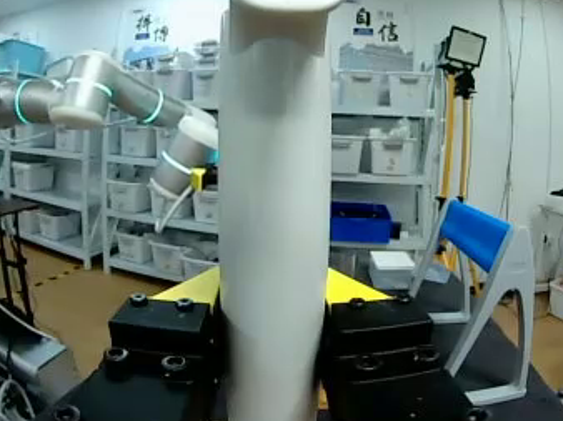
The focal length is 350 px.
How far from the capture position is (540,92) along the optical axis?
7.494 feet

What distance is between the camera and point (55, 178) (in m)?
3.147

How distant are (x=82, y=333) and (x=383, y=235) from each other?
1.883m

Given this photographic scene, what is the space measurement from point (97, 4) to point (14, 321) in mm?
3251

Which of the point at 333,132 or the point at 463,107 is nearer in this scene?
the point at 463,107

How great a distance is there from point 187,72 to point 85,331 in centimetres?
183.5

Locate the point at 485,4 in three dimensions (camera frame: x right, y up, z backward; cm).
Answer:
(178.1, 165.2, -223.6)

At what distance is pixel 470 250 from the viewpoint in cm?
47.3

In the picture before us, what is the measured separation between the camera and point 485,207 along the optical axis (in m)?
2.513

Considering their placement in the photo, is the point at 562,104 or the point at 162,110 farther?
the point at 562,104

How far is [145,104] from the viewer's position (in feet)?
2.791

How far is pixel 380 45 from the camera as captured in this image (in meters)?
2.453

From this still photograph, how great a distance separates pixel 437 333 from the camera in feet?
2.067

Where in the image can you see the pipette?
[275, 250]

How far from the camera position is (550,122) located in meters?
2.309

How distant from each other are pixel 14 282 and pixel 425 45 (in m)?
3.653

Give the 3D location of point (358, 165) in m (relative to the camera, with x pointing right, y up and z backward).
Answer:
(0.492, 0.277, -2.186)
